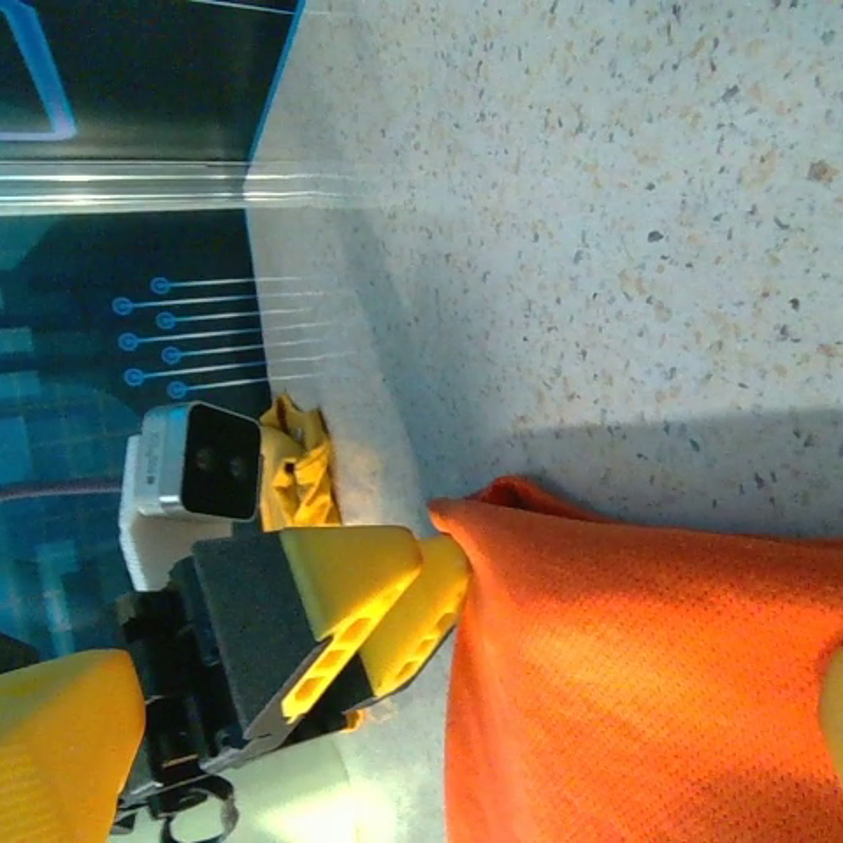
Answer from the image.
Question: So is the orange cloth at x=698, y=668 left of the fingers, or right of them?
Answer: right

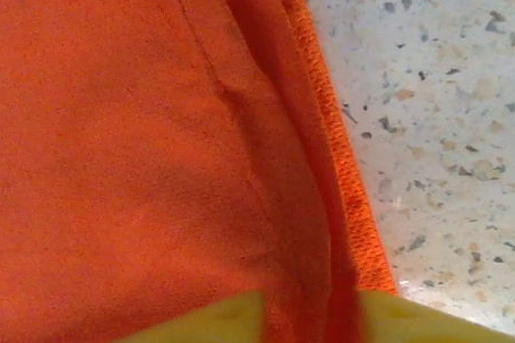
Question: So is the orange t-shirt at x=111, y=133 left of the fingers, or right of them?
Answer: left

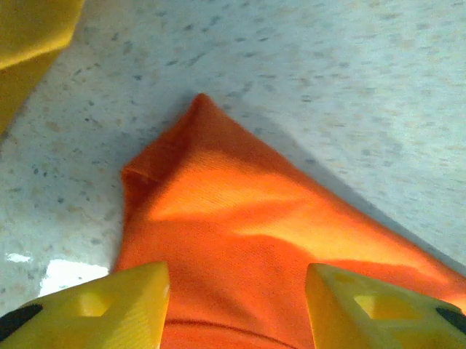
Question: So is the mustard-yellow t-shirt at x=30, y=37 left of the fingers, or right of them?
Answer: left

